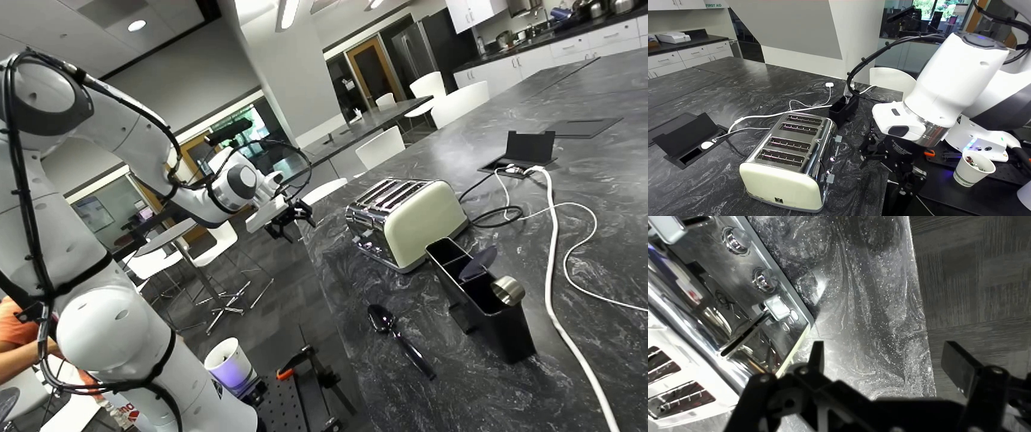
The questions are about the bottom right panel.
is the camera less than 0.6 m away from the spot at 943,261
(1) No
(2) Yes
=> 1
is the camera less than 2 m away from the spot at 965,235
(1) Yes
(2) No
=> 1
is the camera less than 0.5 m away from the table at pixel 857,306
(1) No
(2) Yes
=> 2
is the camera less than 3 m away from the spot at 994,259
(1) Yes
(2) No
=> 1
is the camera less than 3 m away from the dark floor at pixel 962,291
(1) Yes
(2) No
=> 1
